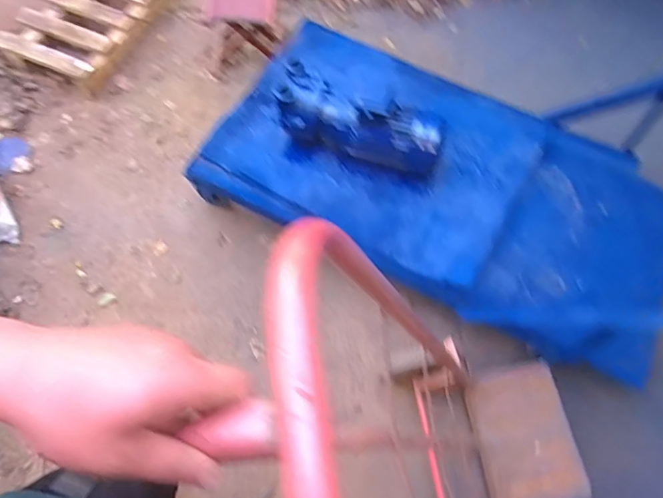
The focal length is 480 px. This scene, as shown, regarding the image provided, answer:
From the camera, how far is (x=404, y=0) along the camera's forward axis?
2.192 meters

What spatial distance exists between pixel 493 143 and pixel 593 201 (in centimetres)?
36.4

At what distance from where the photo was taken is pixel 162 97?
187.7cm

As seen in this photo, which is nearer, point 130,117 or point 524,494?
point 524,494

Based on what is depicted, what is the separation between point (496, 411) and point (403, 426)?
0.283 metres

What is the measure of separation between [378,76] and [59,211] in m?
1.198

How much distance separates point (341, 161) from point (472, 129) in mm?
483

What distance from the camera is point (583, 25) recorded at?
2197 millimetres

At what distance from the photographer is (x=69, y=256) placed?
62.76 inches

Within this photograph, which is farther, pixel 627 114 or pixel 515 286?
pixel 627 114

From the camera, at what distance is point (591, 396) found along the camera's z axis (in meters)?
1.572

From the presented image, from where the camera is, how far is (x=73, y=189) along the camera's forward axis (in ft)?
5.530

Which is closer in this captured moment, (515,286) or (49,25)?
(515,286)

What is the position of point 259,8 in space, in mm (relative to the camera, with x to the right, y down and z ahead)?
(-281, -933, 1852)

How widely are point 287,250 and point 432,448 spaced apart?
106.7 centimetres

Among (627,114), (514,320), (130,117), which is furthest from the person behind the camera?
(130,117)

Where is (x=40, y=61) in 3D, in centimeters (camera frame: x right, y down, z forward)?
(-113.4, -72.9, 185.8)

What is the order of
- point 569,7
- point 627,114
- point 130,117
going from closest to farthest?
point 627,114, point 130,117, point 569,7

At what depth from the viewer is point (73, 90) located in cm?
185.0

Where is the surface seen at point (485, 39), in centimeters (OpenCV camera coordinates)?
(70.9, -96.4, 219.8)

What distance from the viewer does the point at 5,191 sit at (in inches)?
65.18

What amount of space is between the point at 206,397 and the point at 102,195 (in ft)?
5.123

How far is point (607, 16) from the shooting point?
2.205 meters
